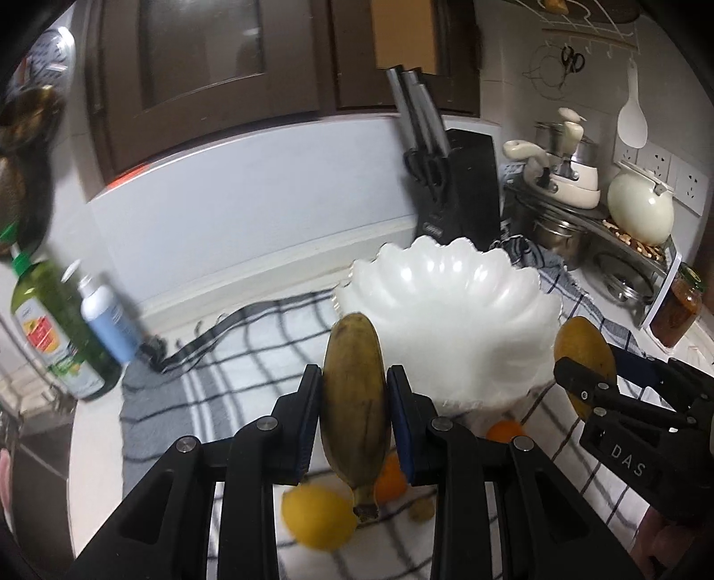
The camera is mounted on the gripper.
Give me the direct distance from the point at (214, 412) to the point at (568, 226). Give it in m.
0.631m
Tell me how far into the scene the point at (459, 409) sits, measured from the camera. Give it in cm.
19.6cm
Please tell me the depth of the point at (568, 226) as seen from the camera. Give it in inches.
15.0in
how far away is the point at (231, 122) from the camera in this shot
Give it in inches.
11.9in
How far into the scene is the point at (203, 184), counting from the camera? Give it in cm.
31.0cm
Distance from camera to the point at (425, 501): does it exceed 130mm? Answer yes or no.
yes
